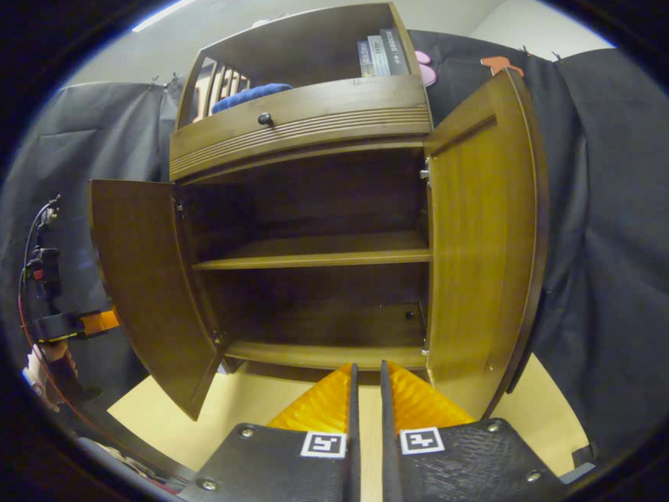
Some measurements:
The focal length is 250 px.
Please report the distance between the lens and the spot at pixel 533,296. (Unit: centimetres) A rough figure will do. 11
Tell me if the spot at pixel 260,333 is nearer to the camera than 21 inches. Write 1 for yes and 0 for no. 0
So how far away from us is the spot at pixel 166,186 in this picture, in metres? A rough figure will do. 0.41
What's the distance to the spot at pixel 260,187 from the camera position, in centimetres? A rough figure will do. 71
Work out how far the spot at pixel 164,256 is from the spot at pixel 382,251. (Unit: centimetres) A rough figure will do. 44
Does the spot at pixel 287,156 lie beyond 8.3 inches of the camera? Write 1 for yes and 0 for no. 1
